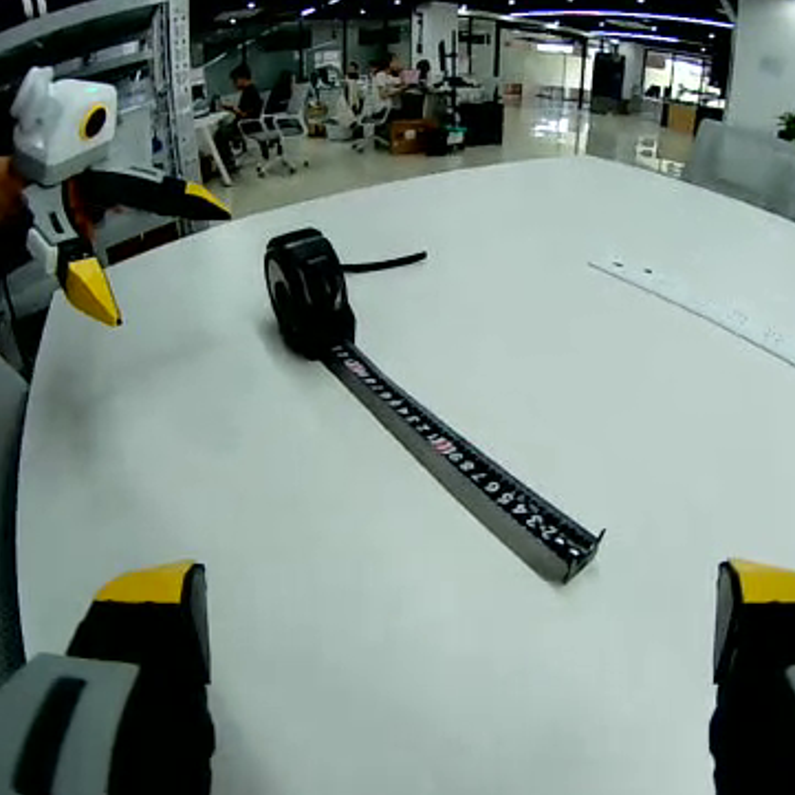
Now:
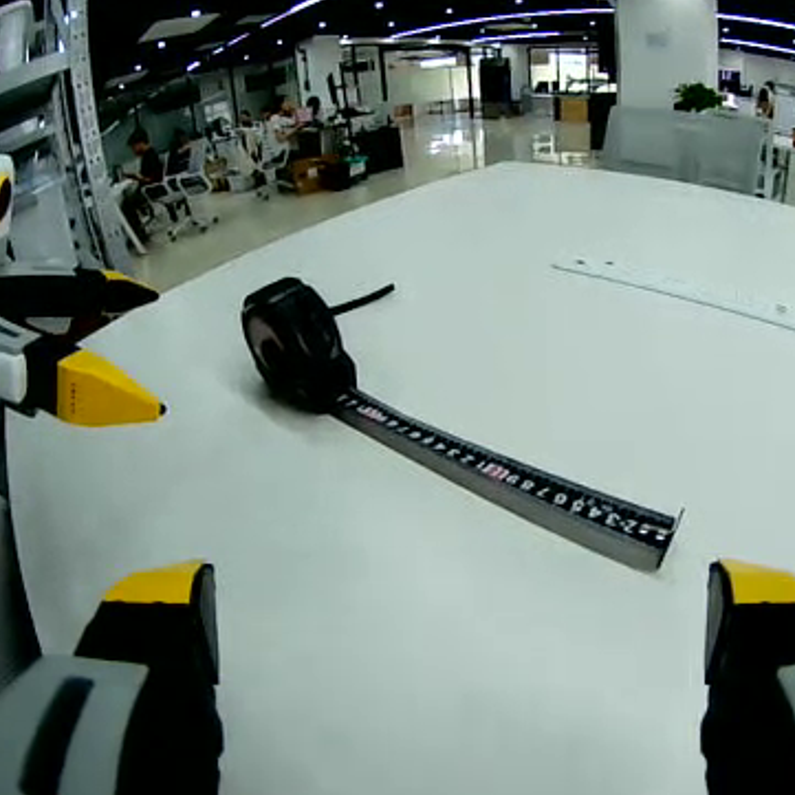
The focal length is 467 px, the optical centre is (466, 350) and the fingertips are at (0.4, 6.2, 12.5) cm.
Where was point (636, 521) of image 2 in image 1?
[557, 529]
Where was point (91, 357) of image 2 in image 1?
[92, 266]
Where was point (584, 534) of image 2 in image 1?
[506, 529]
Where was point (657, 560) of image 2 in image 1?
[564, 575]
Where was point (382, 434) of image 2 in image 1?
[358, 389]
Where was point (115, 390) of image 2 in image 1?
[92, 297]
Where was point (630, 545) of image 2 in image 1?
[544, 552]
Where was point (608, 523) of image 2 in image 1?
[529, 523]
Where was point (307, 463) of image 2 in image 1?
[288, 402]
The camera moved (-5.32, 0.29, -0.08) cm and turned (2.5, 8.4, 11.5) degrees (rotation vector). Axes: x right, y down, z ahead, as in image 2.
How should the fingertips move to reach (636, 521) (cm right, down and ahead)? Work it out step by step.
Same point in image 1: (557, 529)
Lens distortion: too large to triangulate
Depth by eye ~ 20.7 cm
Right of the camera ~ 8.4 cm
Down from the camera ~ 8.4 cm
Offset = (right, down, depth) - fingertips = (8.4, 8.4, 20.7) - (0.4, 6.2, 12.5) = (8.0, 2.2, 8.2) cm
Between the fingers? no
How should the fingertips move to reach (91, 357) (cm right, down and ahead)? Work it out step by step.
Same point in image 1: (92, 266)
Lens distortion: too large to triangulate
Depth by eye ~ 14.6 cm
Right of the camera ~ -15.4 cm
Down from the camera ~ 0.3 cm
Offset = (right, down, depth) - fingertips = (-15.4, 0.3, 14.6) - (0.4, 6.2, 12.5) = (-15.8, -5.9, 2.1) cm
Between the fingers? no
